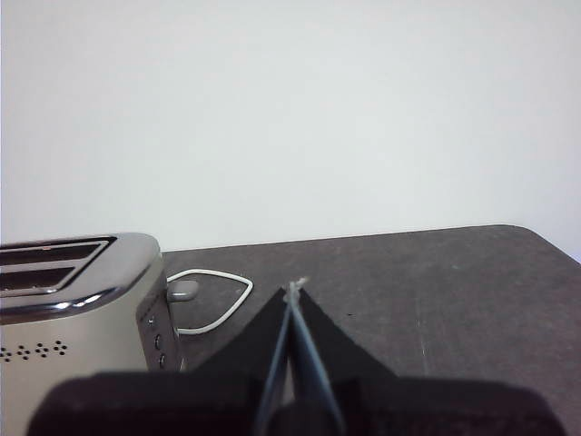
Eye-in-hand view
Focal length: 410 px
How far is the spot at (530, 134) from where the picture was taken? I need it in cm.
I'd say 74.7cm.
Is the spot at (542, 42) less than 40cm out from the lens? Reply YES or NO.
NO
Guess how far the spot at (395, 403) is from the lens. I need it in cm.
About 5.5cm from the camera.
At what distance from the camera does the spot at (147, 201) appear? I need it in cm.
Approximately 81.2cm.
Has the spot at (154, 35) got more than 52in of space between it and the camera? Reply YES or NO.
NO
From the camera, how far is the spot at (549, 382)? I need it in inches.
The spot at (549, 382) sits about 16.8in away.
